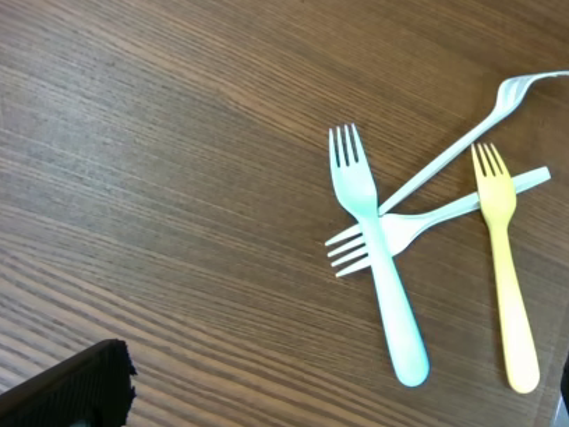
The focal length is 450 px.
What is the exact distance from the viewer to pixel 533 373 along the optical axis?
10.32 inches

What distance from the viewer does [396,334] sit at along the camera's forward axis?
0.847 ft

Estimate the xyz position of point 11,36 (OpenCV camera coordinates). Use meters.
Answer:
(-0.147, -0.097, 0.267)

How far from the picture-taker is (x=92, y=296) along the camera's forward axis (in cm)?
25.6

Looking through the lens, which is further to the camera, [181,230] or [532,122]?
[532,122]

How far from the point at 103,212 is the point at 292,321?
119mm

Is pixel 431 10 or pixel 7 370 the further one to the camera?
pixel 431 10

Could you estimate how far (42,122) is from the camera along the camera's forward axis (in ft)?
0.864

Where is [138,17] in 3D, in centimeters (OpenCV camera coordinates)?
(-8.4, -11.4, 27.3)

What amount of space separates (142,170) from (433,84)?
0.186m

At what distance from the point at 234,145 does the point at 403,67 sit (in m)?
0.120

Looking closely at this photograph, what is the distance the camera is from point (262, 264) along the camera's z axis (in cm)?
26.4

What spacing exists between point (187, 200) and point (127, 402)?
0.561 ft

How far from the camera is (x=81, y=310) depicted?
0.255 metres

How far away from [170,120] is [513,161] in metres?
0.218

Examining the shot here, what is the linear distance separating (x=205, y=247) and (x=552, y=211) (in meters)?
0.225

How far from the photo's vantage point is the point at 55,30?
0.882 feet

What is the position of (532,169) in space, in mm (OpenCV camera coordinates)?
(167, -29, 284)

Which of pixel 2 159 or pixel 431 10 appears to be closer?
pixel 2 159

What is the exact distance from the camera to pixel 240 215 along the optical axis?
266mm

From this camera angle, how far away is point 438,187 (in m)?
0.277
